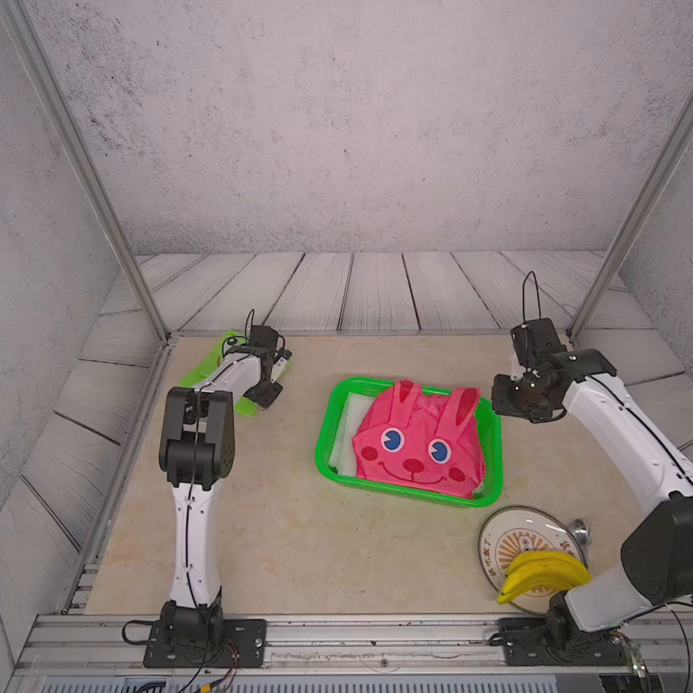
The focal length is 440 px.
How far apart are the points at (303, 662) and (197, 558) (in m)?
0.28
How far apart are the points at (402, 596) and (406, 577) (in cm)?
3.3
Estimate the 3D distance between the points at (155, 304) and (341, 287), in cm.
51.1
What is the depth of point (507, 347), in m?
1.21
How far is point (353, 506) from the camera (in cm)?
90.9
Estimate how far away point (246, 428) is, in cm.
103.5
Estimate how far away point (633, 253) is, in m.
1.02
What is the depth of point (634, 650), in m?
0.73
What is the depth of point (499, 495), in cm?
83.5
